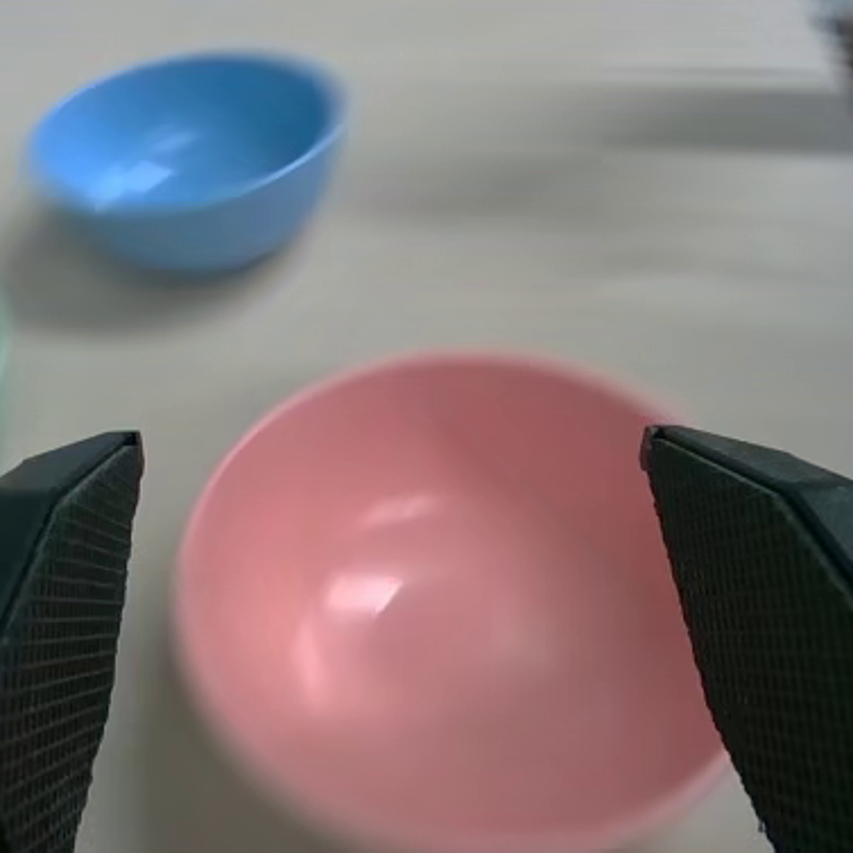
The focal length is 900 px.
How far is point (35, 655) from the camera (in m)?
0.07
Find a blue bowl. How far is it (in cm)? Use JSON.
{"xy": [188, 161], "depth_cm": 41.8}
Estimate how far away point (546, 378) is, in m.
0.24
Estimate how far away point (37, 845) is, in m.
0.07
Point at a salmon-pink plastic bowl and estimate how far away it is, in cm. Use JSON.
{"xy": [435, 643], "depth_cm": 23.4}
